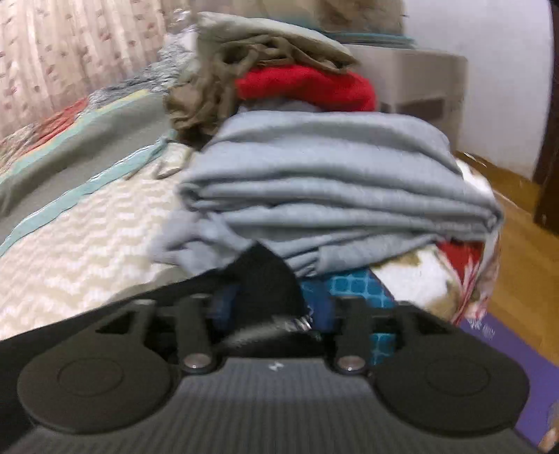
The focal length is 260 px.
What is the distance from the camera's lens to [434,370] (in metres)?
0.047

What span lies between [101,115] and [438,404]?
784 mm

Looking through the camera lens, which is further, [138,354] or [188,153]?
[188,153]

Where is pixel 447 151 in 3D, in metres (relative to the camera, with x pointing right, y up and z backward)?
(0.162, 0.068, -0.200)

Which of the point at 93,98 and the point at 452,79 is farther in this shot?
the point at 93,98

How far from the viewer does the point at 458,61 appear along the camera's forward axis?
389 mm

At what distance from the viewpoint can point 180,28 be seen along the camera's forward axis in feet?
3.055

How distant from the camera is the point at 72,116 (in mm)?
738

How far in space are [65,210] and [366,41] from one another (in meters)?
0.729

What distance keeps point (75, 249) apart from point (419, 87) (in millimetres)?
585

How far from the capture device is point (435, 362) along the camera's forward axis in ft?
0.161

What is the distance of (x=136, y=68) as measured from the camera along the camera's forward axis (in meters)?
0.983

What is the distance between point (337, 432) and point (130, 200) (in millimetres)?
385

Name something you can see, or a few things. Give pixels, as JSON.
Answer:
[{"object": "metal zipper", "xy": [280, 328]}, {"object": "black pants", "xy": [266, 276]}]

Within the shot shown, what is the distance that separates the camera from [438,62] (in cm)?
34.8

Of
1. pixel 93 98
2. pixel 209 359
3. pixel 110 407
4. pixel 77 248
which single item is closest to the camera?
pixel 110 407

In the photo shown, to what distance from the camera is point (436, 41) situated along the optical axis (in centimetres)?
82.1

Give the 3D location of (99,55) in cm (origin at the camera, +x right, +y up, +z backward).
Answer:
(-84.3, 80.4, -82.8)
